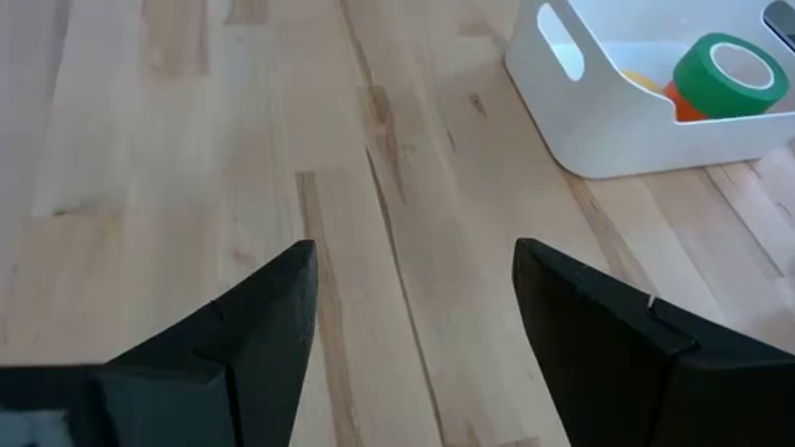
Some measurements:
| shift to point the jaws at the green tape roll near x=729, y=77 (mm; use signs: + is right and up) | (+211, +15) |
| the white bin near x=625, y=2 side-to-side offset from the jaws (mm; positive means right) | +171 |
| gripper advance to level with the green tape roll near x=729, y=77 (mm) | 212 |
| jaw tips to the white bin near x=625, y=2 forward along the approach axis (mm) | 285 |
